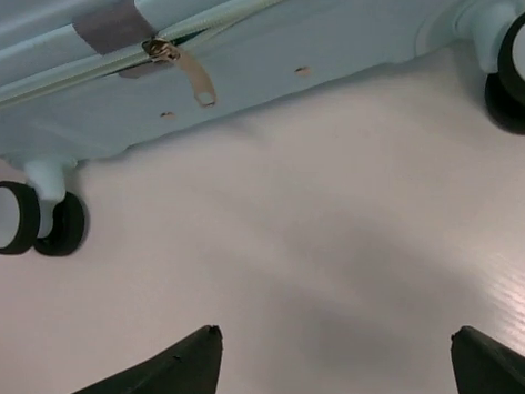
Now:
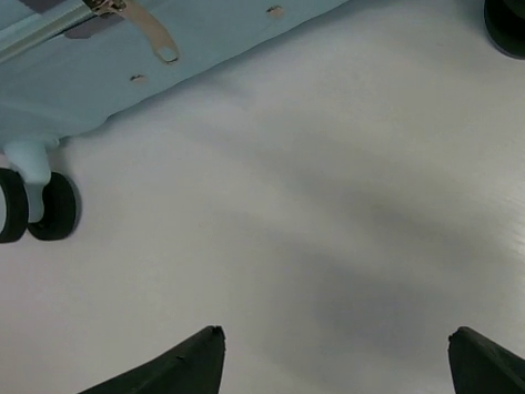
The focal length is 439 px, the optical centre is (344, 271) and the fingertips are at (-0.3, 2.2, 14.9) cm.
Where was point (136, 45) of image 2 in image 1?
[177, 88]
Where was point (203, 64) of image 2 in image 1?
[229, 109]
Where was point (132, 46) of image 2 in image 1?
[173, 88]
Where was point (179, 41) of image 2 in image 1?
[218, 89]
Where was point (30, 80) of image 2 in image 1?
[72, 108]
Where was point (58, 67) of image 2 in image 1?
[101, 99]
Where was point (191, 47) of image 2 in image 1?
[227, 94]
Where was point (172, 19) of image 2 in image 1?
[214, 69]
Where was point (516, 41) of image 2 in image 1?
[511, 119]
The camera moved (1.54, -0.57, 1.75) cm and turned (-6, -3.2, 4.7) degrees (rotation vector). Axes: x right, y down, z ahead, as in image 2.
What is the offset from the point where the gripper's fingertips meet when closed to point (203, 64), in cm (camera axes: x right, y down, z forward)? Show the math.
Match in image 1: (229, 109)
Lens distortion: small
Without the rotation = (229, 109) rotated by (6, 3.2, -4.7) degrees = (235, 67)
Shift in x = 235 - 203 = 32 px
Pixels from centre = 235 - 344 = -109 px
Depth = (focal length · move right - pixels from centre · move ahead) / shift = (439 · 1.54 - (-109) · 1.75) / 32 = (676.06 - (-190.75)) / 32 = 866.81 / 32 = 27.1 cm
Right of the camera ≈ -8.8 cm
Down from the camera ≈ -12.9 cm
From the fingertips = (right, down, depth) - fingertips = (-8.8, -12.9, 27.1) - (-0.3, 2.2, 14.9) = (-8.5, -15.1, 12.2) cm
Between the fingers? no
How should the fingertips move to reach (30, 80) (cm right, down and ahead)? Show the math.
Match in image 1: (72, 108)
Lens distortion: small
Without the rotation = (72, 108) rotated by (6, 3.2, -4.7) degrees = (80, 83)
Shift in x = 80 - 30 = 50 px
Pixels from centre = 80 - 344 = -264 px
Depth = (focal length · move right - pixels from centre · move ahead) / shift = (439 · 1.54 - (-264) · 1.75) / 50 = (676.06 - (-462)) / 50 = 1138.06 / 50 = 22.8 cm
Right of the camera ≈ -16.6 cm
Down from the camera ≈ -10.1 cm
From the fingertips = (right, down, depth) - fingertips = (-16.6, -10.1, 22.8) - (-0.3, 2.2, 14.9) = (-16.3, -12.3, 7.9) cm
Between the fingers? no
